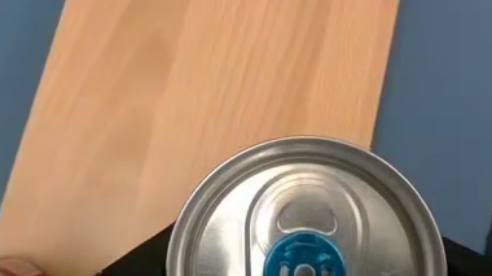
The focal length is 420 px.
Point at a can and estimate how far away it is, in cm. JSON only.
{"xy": [306, 258], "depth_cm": 7.8}
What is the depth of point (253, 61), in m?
0.250
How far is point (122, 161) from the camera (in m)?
0.237
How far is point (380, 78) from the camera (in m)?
0.254
